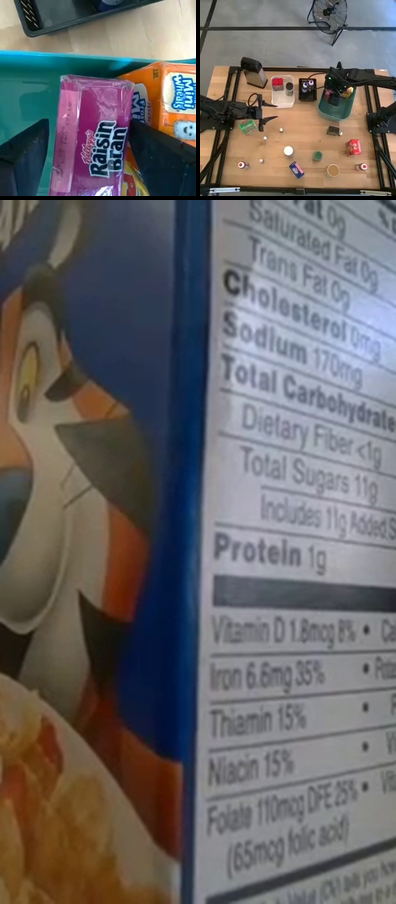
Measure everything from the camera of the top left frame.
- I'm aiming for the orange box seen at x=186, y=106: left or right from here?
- Right
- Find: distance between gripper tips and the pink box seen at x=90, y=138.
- 16 millimetres
